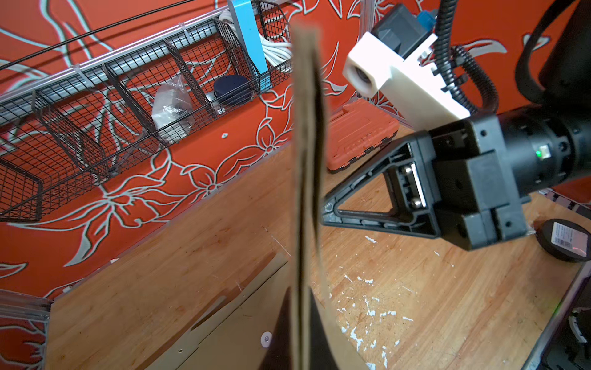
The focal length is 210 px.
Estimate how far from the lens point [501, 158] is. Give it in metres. about 0.121 metres
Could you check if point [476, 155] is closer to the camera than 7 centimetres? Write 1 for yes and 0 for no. 0
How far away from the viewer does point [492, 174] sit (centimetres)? about 12.1 centimetres
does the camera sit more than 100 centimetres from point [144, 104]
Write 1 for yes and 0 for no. 0
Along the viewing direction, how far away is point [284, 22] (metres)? about 0.536 metres
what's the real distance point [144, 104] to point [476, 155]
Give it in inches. about 21.6 inches
